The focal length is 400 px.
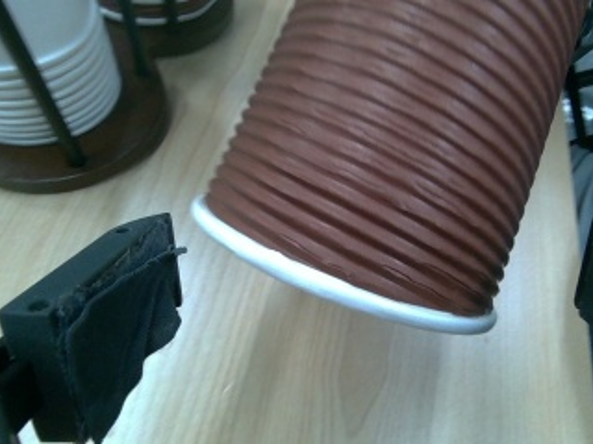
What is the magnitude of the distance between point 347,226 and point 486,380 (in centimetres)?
16.7

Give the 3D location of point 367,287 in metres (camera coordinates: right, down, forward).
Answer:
(0.013, 0.012, 0.072)

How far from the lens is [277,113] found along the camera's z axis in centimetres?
7.4

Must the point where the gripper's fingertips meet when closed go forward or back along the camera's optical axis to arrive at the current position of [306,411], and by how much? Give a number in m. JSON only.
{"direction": "forward", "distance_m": 0.063}

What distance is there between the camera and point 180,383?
174mm

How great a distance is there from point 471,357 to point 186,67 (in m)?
0.23

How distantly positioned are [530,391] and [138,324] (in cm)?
20.0

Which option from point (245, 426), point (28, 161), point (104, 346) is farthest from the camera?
point (28, 161)

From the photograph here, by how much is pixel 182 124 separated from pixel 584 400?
26.2 cm

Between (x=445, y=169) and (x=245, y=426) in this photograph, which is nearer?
(x=445, y=169)

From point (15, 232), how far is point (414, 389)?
7.73 inches

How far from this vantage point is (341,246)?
0.07 metres

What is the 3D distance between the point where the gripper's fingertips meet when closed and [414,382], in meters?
0.11

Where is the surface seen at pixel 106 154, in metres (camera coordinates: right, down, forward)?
(-0.092, -0.033, 0.205)

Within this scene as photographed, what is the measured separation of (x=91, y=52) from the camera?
0.607ft

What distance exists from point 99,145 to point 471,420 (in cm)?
22.4

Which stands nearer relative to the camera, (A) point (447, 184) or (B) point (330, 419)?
(A) point (447, 184)

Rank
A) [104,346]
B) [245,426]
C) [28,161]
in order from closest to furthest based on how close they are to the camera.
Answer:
1. [104,346]
2. [245,426]
3. [28,161]

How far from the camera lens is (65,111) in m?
0.19

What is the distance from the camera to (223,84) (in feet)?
0.82

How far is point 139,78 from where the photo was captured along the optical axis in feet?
0.75

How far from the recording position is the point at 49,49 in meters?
0.17

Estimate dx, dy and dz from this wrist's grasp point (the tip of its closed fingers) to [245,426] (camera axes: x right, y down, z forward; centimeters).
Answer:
(-4.1, 7.8, 5.8)

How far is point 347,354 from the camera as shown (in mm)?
188

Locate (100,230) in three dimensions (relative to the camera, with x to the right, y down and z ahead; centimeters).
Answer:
(-9.1, 0.4, 19.9)

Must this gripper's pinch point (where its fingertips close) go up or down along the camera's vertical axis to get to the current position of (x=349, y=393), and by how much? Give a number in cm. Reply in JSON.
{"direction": "down", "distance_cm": 7.0}

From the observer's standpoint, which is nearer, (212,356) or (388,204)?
(388,204)
